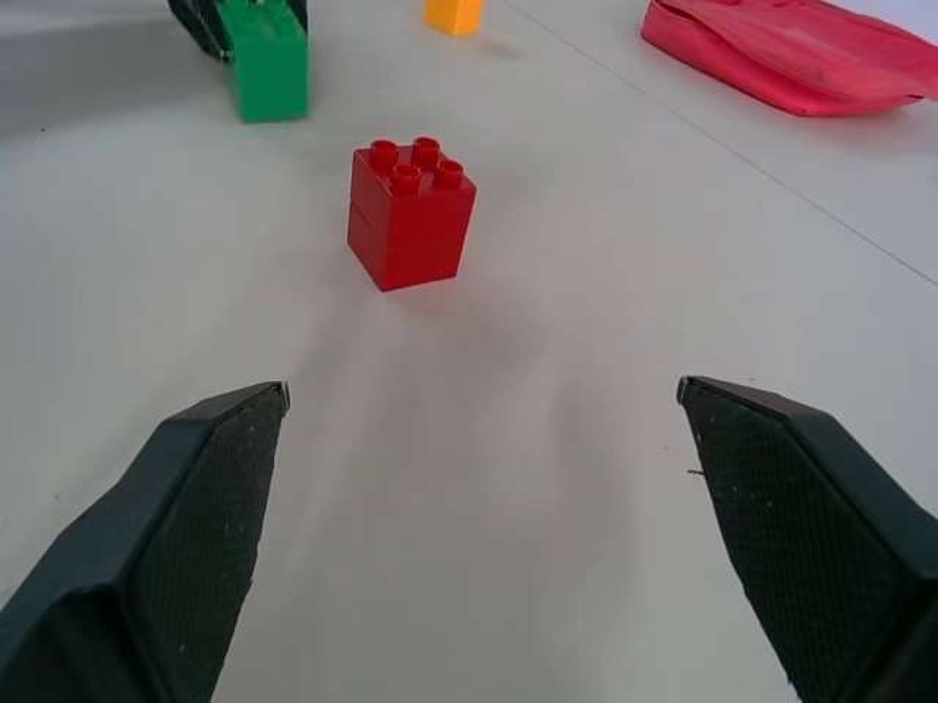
How much is the width of the red cube @ (412, 211)? (in inches)
About 1.7 in
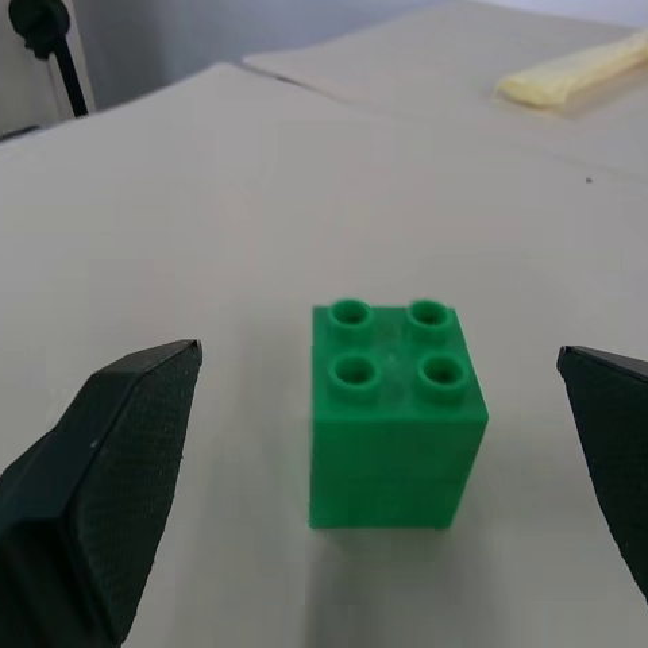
How much is the width of the green cube @ (392, 413)? (in inches)
About 1.2 in
